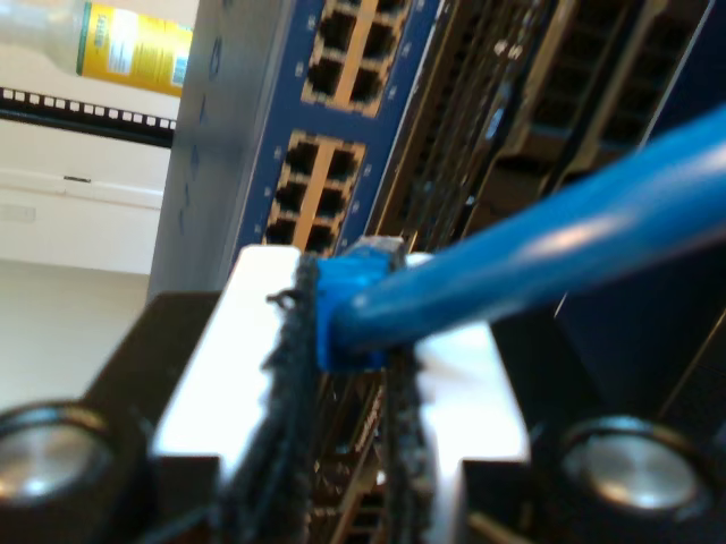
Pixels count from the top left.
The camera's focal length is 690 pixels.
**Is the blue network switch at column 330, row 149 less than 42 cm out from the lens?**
Yes.

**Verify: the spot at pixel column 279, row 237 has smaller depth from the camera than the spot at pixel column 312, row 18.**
No.

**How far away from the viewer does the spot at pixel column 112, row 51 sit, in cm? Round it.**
The spot at pixel column 112, row 51 sits about 61 cm away.

